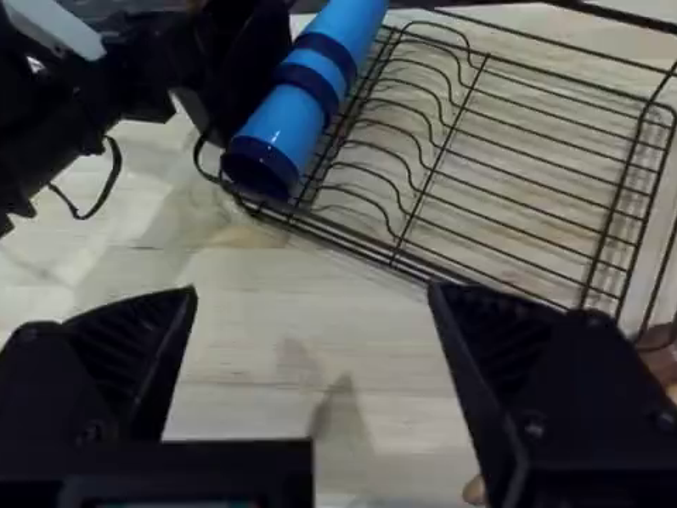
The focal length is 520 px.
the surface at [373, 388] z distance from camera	0.457 meters.
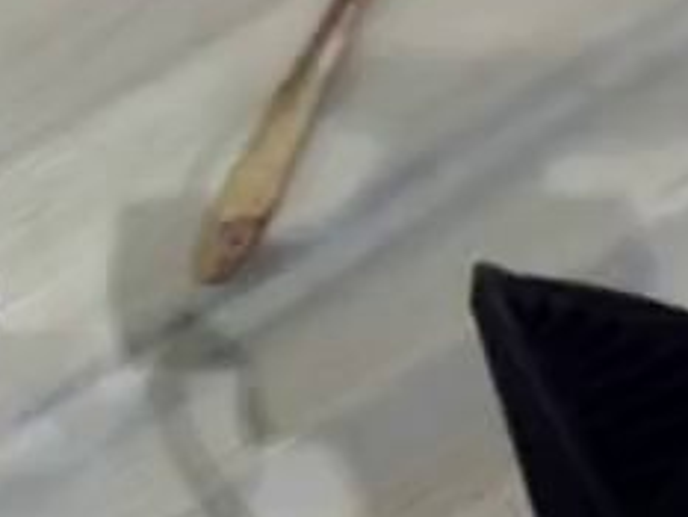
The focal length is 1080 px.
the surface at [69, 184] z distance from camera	0.402 meters.
